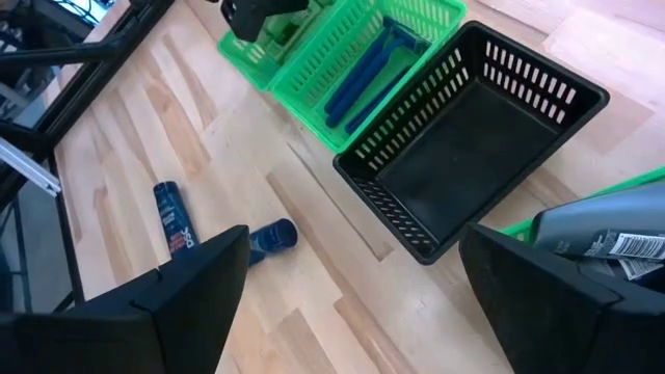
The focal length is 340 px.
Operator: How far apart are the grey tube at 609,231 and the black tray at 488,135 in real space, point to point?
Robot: Approximately 13.0 centimetres
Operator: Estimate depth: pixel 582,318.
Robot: Approximately 6.3 centimetres
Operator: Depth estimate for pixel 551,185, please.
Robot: Approximately 25.0 centimetres
